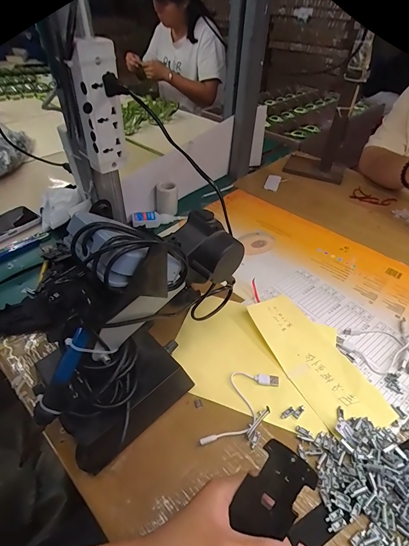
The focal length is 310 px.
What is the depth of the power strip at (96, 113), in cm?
44.0
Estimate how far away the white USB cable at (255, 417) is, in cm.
37.3
